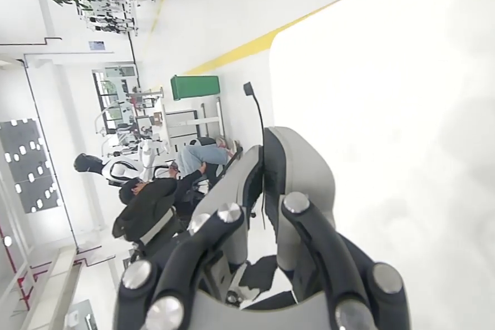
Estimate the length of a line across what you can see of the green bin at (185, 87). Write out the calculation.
Physical span ≈ 46.2 cm
Opposite edges: (172, 88), (218, 81)
Span in the image = √((218 - 172)² + (88 - 81)²) = 47 px
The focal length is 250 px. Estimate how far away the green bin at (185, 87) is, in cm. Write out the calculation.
Distance = focal length · physical span / span in the image = 250 · 46.2 / 47 = 245.7 cm
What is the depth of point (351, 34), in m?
0.312
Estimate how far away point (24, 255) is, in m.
5.035
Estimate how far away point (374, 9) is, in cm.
27.8
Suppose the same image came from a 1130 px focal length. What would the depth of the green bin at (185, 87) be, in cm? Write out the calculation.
Distance = focal length · physical span / span in the image = 1130 · 46.2 / 47 = 1110.8 cm
